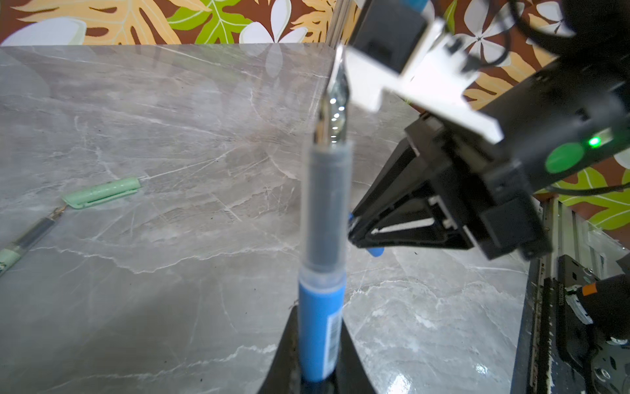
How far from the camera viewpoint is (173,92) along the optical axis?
1.154ft

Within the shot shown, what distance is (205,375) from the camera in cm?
16.7

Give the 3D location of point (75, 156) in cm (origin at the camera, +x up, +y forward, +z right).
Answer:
(3.9, 24.0, -25.9)

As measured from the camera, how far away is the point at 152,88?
342 mm

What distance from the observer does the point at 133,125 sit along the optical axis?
288 mm

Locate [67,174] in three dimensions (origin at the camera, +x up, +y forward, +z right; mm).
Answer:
(19, 226, -252)

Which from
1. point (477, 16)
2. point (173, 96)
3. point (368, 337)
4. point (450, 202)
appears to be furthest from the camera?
point (477, 16)

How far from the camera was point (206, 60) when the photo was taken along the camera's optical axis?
0.439m

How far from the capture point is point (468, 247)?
5.67 inches

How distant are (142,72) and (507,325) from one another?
0.623 metres

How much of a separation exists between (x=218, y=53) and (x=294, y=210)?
0.398 meters

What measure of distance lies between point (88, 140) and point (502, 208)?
1.274 feet

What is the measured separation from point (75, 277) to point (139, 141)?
16.0 centimetres

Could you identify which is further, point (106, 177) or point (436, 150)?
point (106, 177)

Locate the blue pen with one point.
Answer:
(320, 317)

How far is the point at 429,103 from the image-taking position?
11.3cm

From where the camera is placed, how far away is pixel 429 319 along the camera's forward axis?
0.812ft

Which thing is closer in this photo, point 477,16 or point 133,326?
point 133,326
